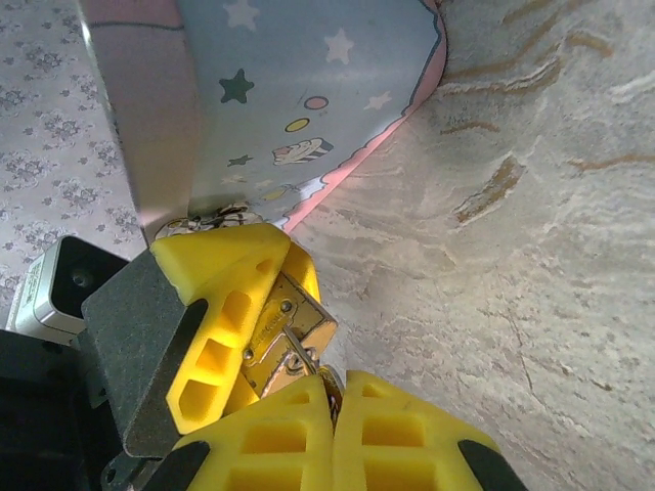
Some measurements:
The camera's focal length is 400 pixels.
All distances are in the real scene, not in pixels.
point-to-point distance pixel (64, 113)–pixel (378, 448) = 790 millimeters
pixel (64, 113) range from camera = 660 millimeters
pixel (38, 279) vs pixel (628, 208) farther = Pixel (38, 279)
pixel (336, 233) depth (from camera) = 174 millimeters
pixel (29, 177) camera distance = 633 millimeters
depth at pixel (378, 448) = 61 millimeters
